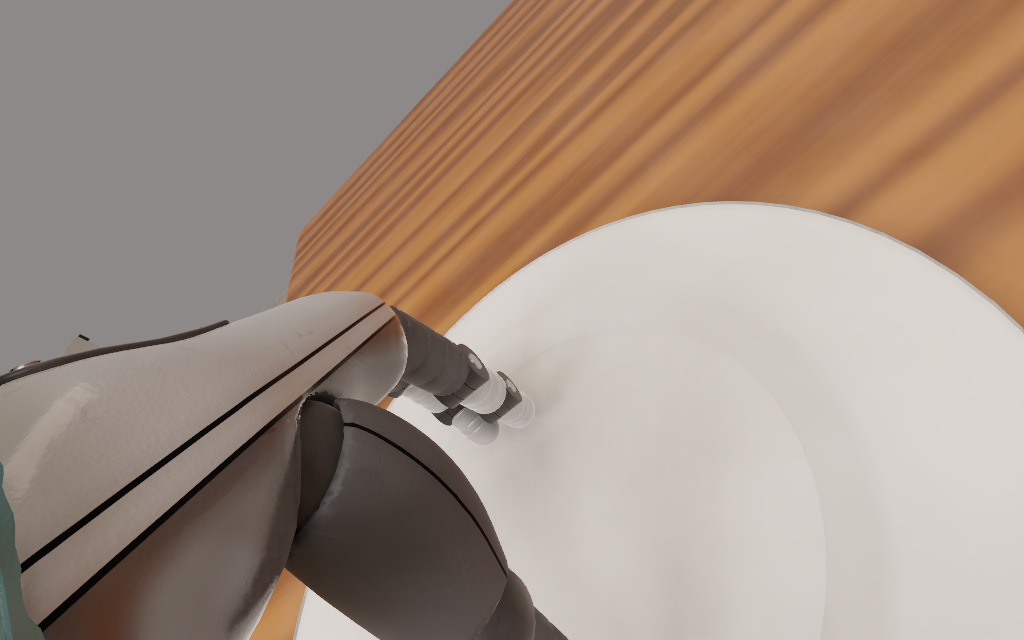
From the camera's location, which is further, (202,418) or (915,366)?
(915,366)

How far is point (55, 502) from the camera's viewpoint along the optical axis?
49 millimetres

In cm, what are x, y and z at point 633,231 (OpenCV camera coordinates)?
(5.5, -4.0, 23.6)

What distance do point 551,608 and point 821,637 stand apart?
7.9 centimetres

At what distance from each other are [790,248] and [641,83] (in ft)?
0.704

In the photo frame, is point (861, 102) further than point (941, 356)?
Yes

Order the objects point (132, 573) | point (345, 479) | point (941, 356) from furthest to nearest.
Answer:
point (941, 356)
point (345, 479)
point (132, 573)

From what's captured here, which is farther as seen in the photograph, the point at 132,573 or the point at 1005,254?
the point at 1005,254

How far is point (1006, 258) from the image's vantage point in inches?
5.61

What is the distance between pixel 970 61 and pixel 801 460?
0.161 m

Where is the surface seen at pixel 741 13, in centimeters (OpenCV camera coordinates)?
(13.6, -18.2, 30.9)

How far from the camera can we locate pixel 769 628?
127mm

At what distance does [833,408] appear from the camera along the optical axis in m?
0.139

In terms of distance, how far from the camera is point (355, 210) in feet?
2.204

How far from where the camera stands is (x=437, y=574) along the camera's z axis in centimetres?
8.3

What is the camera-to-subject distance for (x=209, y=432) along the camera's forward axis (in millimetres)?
63

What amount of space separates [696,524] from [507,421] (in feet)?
0.247

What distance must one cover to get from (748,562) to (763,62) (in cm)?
24.4

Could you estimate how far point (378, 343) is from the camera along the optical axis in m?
0.114

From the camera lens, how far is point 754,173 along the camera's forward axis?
8.90 inches

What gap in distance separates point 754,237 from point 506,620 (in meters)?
0.154

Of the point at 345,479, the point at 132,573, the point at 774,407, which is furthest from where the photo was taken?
the point at 774,407

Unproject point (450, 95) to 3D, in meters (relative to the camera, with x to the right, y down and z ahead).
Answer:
(-0.080, -0.294, 0.681)
